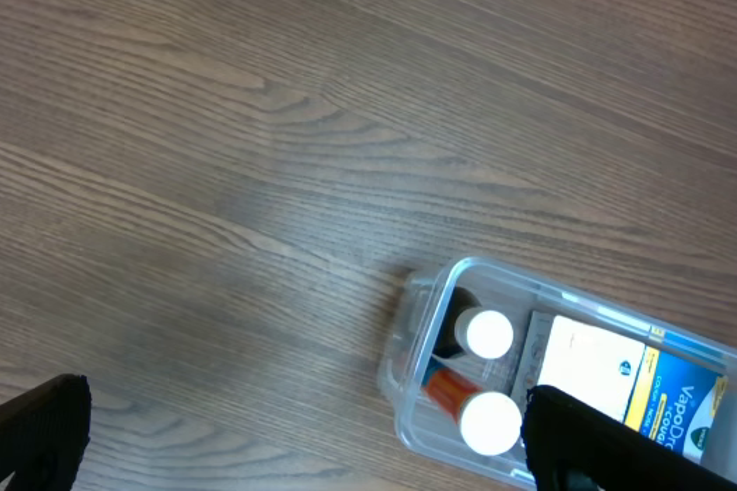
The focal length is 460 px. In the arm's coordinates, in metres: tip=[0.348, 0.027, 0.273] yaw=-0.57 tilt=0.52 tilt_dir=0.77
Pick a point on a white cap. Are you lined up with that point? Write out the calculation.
White cap: pixel (491, 414)
Where the gripper would land: (260, 297)
Offset right in the picture ≈ 0.122 m
Offset up in the picture ≈ -0.054 m
Picture right, in the arm's axes = (cos(yaw), sin(yaw)) = (cos(-0.57), sin(-0.57)) = (0.842, -0.540)
Picture up, in the arm's axes = (-sin(yaw), cos(yaw)) = (0.540, 0.842)
Move = offset right × picture right + offset up × picture up = 0.122 × (0.842, -0.540) + (-0.054) × (0.540, 0.842) = (0.074, -0.111) m
Target = tip + move = (0.348, 0.027) + (0.074, -0.111) = (0.422, -0.084) m
Distance to move = √(0.074² + (-0.111)²) = 0.133 m
Lined up (within 0.02 m)? 0.133 ≥ 0.02, so no
